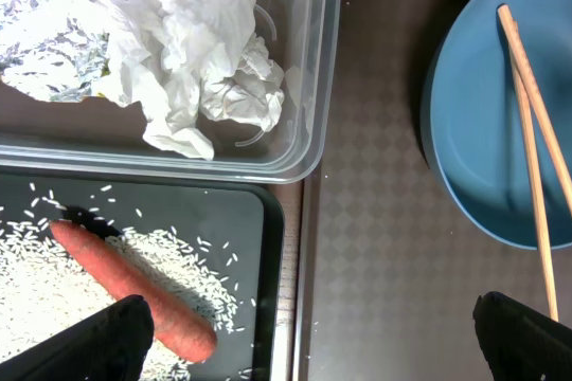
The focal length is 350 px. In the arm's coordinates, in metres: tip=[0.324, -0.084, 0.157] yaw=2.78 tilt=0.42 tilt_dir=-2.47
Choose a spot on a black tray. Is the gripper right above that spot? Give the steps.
Black tray: pixel (225, 212)
Going straight down, the gripper lands at: (259, 215)
Offset right in the image ≈ -0.024 m
Offset up in the image ≈ 0.003 m
Image right, in the arm's axes = (cos(yaw), sin(yaw)) = (cos(2.78), sin(2.78)) = (-0.935, 0.354)
Image up, in the arm's axes = (-sin(yaw), cos(yaw)) = (-0.354, -0.935)
Move = offset right × image right + offset up × image up = -0.024 × (-0.935, 0.354) + 0.003 × (-0.354, -0.935) = (0.021, -0.011) m
New position = tip + move = (0.324, -0.084) + (0.021, -0.011) = (0.345, -0.095) m
Length of the move = √(0.021² + (-0.011)²) = 0.024 m
Lined up (within 0.02 m)? 0.024 ≥ 0.02, so no
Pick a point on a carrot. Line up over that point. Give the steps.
Carrot: pixel (184, 332)
Going straight down, the gripper lands at: (259, 215)
Offset right in the image ≈ -0.050 m
Offset up in the image ≈ -0.074 m
Image right, in the arm's axes = (cos(yaw), sin(yaw)) = (cos(2.78), sin(2.78)) = (-0.935, 0.354)
Image up, in the arm's axes = (-sin(yaw), cos(yaw)) = (-0.354, -0.935)
Move = offset right × image right + offset up × image up = -0.050 × (-0.935, 0.354) + (-0.074) × (-0.354, -0.935) = (0.073, 0.051) m
New position = tip + move = (0.324, -0.084) + (0.073, 0.051) = (0.397, -0.033) m
Length of the move = √(0.073² + 0.051²) = 0.089 m
Already lined up (within 0.02 m)? 0.089 ≥ 0.02, so no
